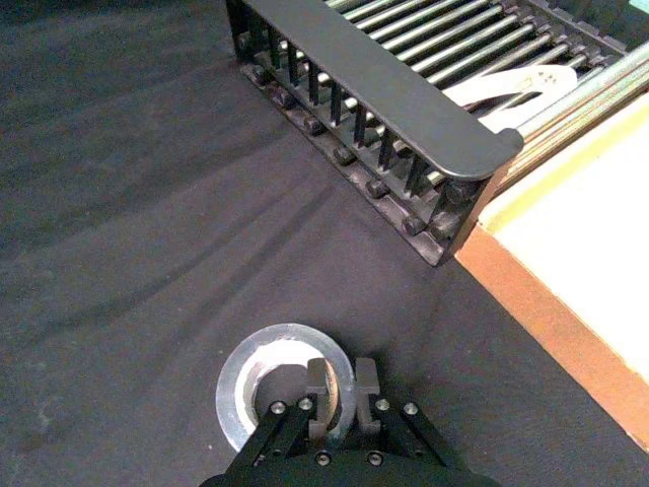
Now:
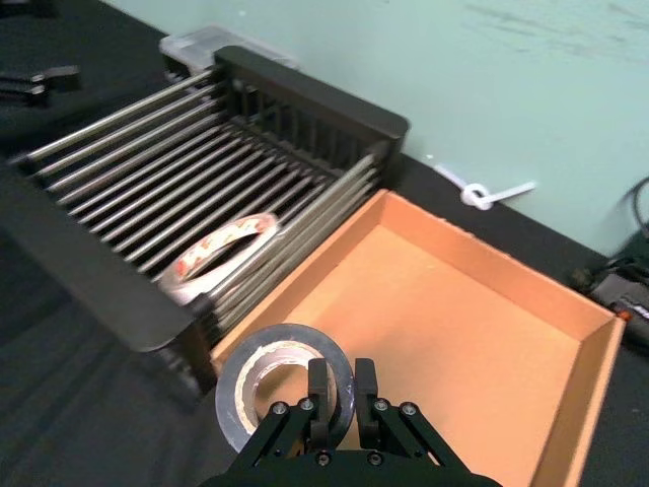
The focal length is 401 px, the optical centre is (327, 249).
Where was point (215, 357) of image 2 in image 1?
[481, 221]
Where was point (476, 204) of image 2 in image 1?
out of view
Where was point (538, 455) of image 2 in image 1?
out of view
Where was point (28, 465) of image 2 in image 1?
[254, 291]
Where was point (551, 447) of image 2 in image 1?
out of view
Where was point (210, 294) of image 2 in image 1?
[519, 131]
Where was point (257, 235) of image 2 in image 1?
[506, 98]
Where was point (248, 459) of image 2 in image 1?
on the gripper
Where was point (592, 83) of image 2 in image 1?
out of view
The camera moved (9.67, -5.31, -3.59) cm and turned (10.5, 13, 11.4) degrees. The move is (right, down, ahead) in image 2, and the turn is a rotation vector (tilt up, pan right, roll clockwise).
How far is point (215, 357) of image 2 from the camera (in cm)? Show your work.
Match in image 1: (481, 221)
Lens distortion: small
Without the rotation = (481, 221) rotated by (-10.5, -13, -11.4) degrees = (383, 275)
Parallax in x = 383 - 215 = 168 px
Pixels from centre = 383 - 327 = 56 px
Depth = (focal length * move right - pixels from centre * move ahead) / parallax = (401 * 9.67 - 56 * (-3.59)) / 168 = (3877.67 - (-201.04)) / 168 = 4078.71 / 168 = 24.3 cm
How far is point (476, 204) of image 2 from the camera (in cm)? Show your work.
Match in image 1: out of view, so can't triangulate
Depth ~ 39.2 cm
